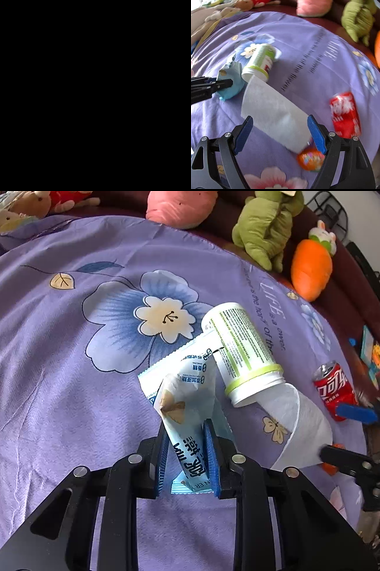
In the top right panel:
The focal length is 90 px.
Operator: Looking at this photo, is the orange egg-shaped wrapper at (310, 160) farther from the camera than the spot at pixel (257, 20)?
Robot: nope
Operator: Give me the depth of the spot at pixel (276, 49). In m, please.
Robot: About 0.228 metres.
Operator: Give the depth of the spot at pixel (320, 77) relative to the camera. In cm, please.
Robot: I'd estimate 20.0 centimetres.
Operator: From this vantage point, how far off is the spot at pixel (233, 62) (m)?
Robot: Roughly 0.163 metres.
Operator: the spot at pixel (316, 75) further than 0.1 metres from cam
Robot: yep
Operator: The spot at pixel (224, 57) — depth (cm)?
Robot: Roughly 22.6 centimetres from the viewpoint.
